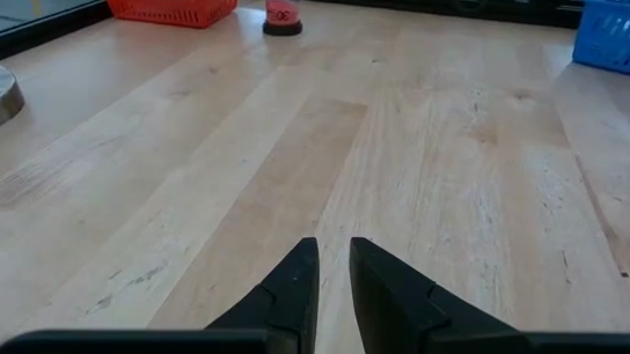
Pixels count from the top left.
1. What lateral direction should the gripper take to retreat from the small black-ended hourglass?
right
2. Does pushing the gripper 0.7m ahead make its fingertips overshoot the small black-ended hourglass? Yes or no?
Yes.
